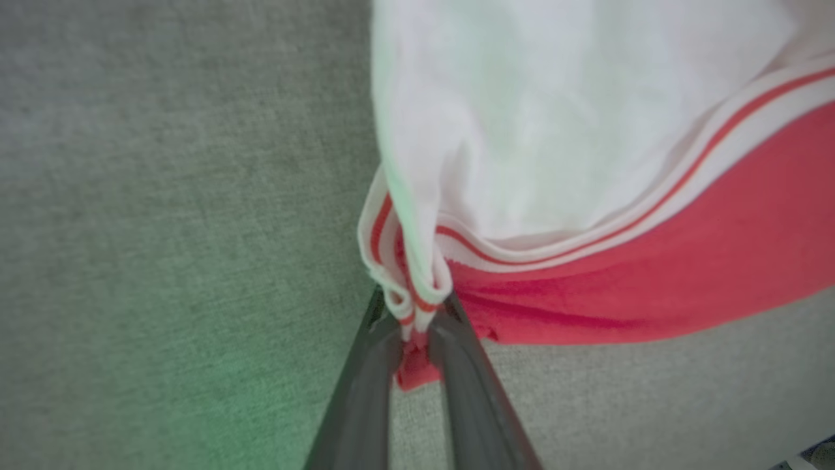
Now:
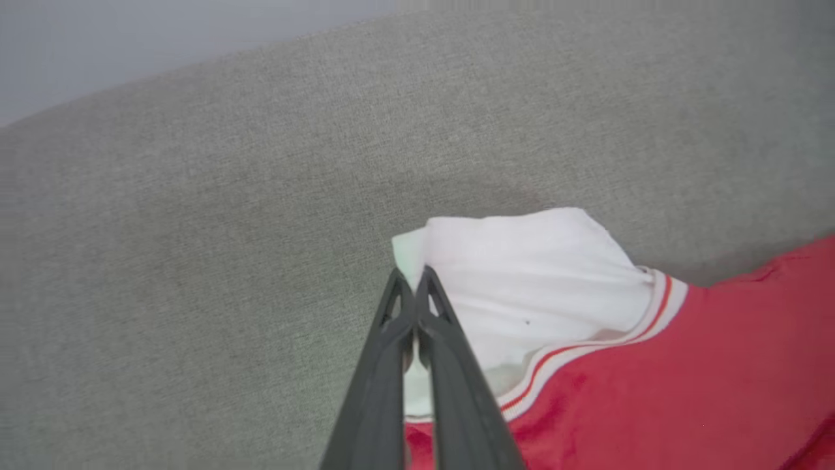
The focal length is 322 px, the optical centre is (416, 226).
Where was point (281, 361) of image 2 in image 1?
out of view
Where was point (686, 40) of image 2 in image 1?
out of view
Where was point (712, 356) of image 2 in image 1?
out of view
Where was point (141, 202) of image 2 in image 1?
out of view
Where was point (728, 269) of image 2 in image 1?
out of view
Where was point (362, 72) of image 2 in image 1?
out of view
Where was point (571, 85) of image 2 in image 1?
out of view
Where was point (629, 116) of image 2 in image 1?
out of view
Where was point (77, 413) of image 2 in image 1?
out of view
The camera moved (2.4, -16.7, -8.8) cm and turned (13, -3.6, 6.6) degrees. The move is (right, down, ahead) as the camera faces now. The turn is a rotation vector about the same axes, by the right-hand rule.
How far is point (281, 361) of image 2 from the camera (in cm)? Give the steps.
In image 1: out of view, so can't triangulate
Depth by eye ≈ 19.1 cm
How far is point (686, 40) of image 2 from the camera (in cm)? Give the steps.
In image 1: out of view, so can't triangulate
Depth by eye ≈ 23.0 cm
